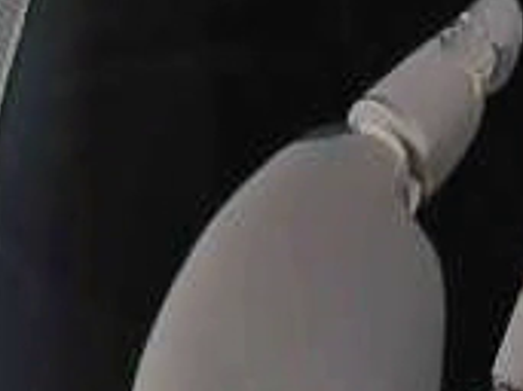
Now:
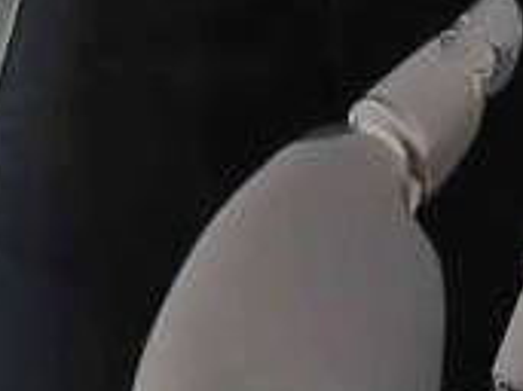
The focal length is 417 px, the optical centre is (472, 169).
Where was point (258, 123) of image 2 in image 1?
[265, 121]
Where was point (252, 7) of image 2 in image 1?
[259, 5]
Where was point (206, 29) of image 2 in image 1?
[213, 26]
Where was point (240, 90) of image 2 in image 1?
[247, 88]
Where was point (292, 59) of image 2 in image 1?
[299, 57]
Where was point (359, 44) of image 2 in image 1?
[367, 42]
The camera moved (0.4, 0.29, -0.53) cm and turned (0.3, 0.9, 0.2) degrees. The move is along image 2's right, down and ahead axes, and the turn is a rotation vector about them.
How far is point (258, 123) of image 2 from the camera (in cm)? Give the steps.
In image 1: (265, 121)
Lens distortion: too large to triangulate
Depth ≈ 69.7 cm
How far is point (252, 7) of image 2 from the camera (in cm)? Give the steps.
In image 1: (259, 5)
Lens distortion: too large to triangulate
Depth ≈ 76.3 cm
